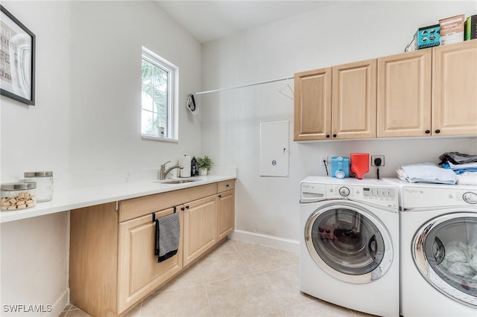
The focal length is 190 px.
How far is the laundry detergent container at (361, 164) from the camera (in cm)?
181.9
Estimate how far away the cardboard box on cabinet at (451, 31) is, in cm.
156.8
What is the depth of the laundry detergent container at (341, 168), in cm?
193.1
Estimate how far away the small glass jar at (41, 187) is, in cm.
106.6
